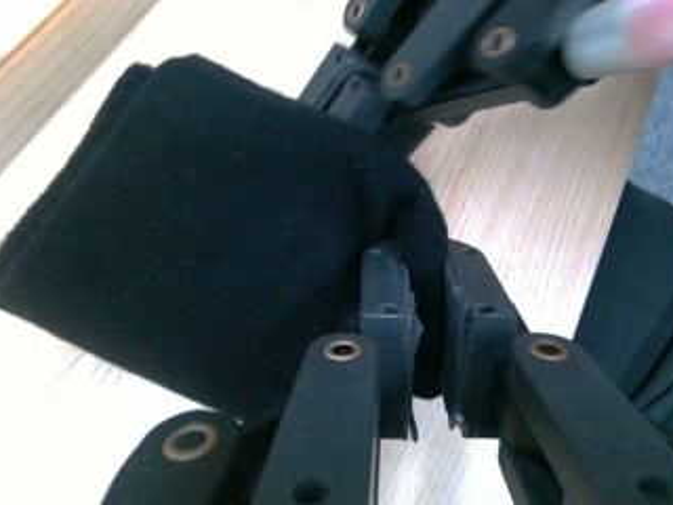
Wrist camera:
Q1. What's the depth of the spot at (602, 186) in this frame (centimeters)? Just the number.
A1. 15

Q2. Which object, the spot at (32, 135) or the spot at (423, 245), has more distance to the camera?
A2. spot at (32, 135)

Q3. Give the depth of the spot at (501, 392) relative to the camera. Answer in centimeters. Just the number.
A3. 7

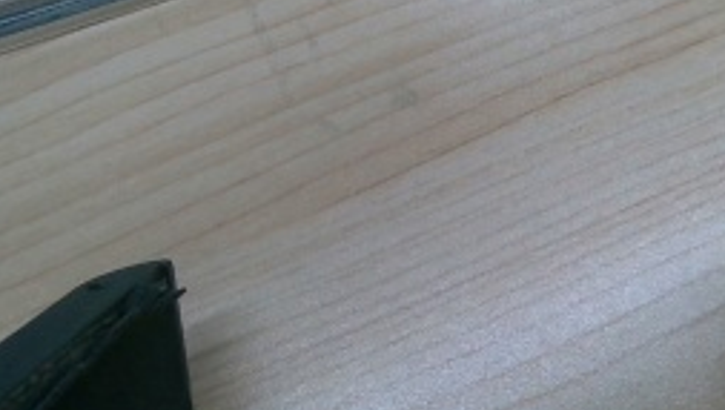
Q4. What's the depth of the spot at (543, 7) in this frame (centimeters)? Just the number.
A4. 13

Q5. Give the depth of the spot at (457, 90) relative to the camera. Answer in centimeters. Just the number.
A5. 13

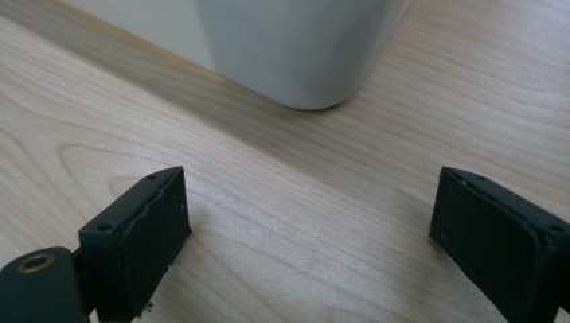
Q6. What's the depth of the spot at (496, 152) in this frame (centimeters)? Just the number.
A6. 12

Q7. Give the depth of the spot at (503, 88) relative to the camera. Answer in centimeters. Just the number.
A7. 13

